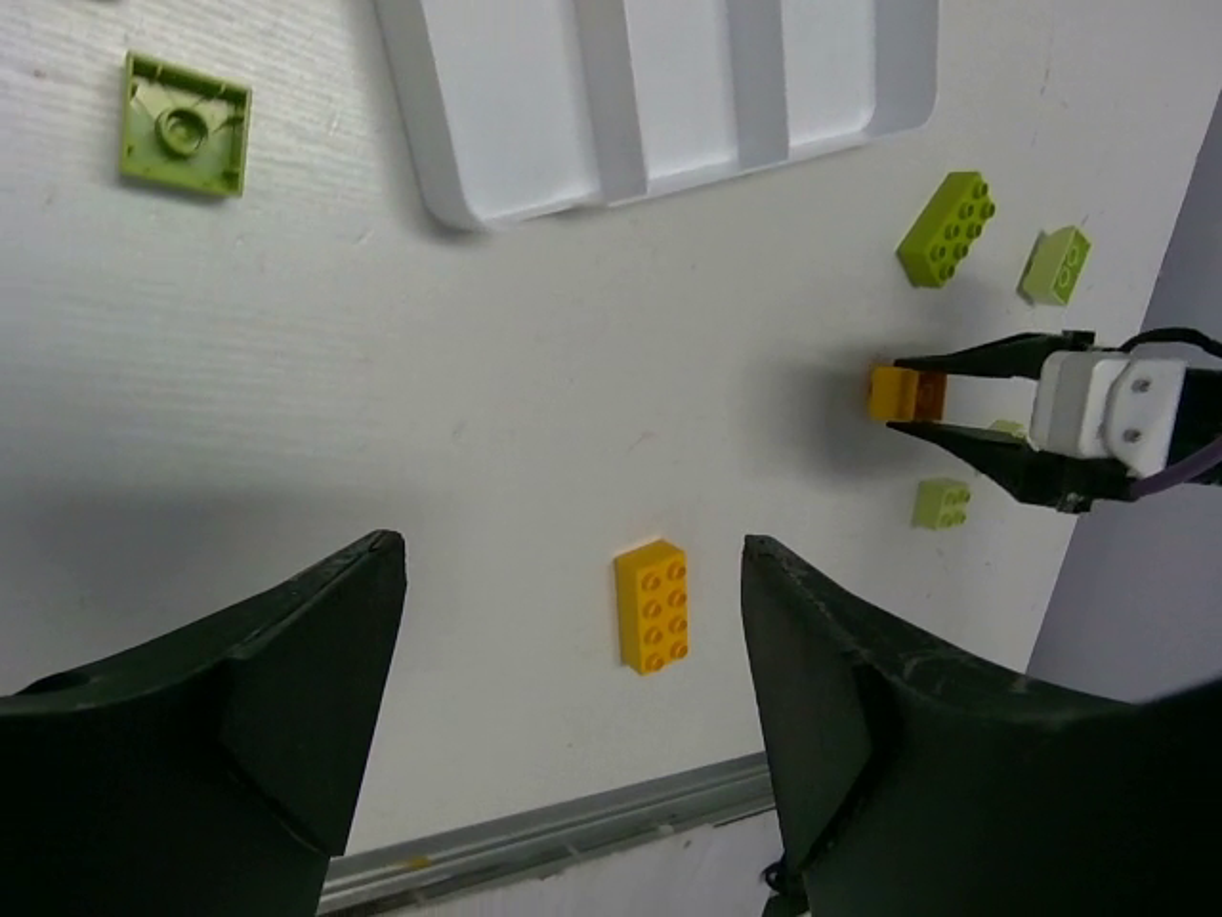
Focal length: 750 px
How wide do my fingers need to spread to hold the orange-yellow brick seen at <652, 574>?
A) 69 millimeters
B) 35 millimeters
B
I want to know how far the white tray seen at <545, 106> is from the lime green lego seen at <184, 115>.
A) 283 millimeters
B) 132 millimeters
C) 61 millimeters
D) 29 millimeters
B
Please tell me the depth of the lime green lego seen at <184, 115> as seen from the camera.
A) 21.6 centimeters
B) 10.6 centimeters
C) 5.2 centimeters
A
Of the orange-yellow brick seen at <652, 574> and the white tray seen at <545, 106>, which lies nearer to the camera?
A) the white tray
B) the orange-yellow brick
A
